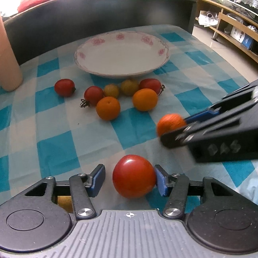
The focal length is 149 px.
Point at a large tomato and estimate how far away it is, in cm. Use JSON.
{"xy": [133, 176], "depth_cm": 12.1}
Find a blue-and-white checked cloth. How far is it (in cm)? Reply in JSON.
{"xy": [55, 151], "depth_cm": 17.8}
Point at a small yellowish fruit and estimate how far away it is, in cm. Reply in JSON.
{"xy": [64, 201], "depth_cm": 12.7}
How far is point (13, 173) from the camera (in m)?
0.155
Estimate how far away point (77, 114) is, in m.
0.209
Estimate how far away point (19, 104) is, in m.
0.220
